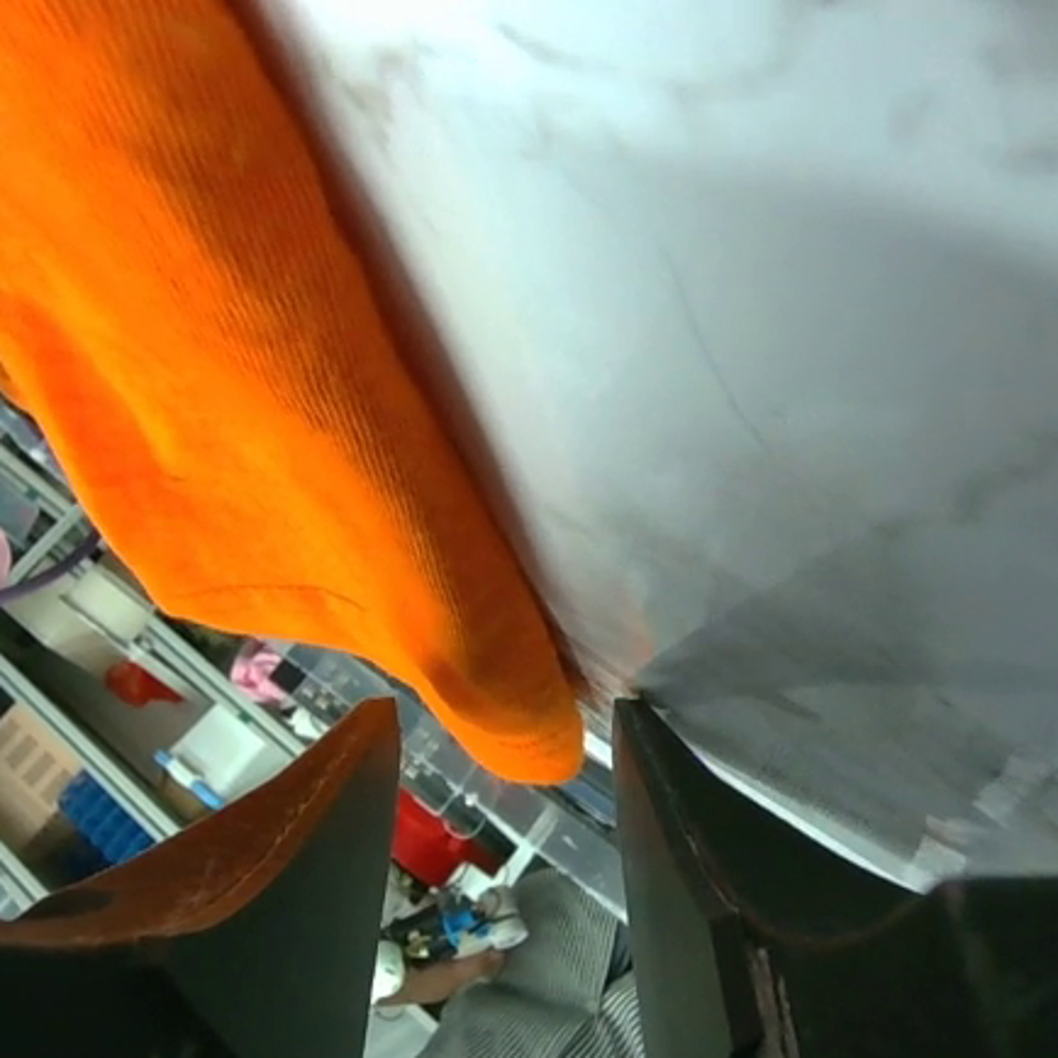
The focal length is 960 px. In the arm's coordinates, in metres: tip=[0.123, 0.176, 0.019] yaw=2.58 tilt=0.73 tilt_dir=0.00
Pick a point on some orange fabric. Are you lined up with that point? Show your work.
Orange fabric: at (84, 176)
Going straight down, the gripper lands at: (504, 716)
Gap right in the image ~ -0.039 m
Gap up in the image ~ 0.088 m
Image right, in the arm's axes = (cos(yaw), sin(yaw)) = (cos(2.58), sin(2.58)) = (-0.846, 0.533)
Image up, in the arm's axes = (-sin(yaw), cos(yaw)) = (-0.533, -0.846)
Move = gap right * image right + gap up * image up = -0.039 * (-0.846, 0.533) + 0.088 * (-0.533, -0.846) = (-0.014, -0.095) m
Target = tip + move = (0.123, 0.176) + (-0.014, -0.095) = (0.109, 0.081) m
Distance to move = sqrt((-0.014)**2 + (-0.095)**2) = 0.096 m
Lined up (within 0.02 m)? 0.096 >= 0.02, so no
